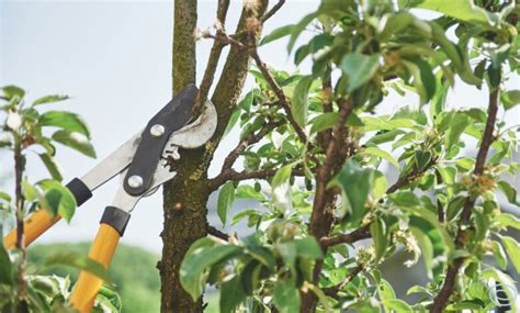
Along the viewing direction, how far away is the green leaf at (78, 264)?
138.5 cm
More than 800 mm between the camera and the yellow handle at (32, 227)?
Yes
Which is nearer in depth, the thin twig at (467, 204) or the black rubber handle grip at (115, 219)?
The thin twig
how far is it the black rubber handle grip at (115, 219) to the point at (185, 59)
25.8 cm
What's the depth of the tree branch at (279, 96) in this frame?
166.5 cm
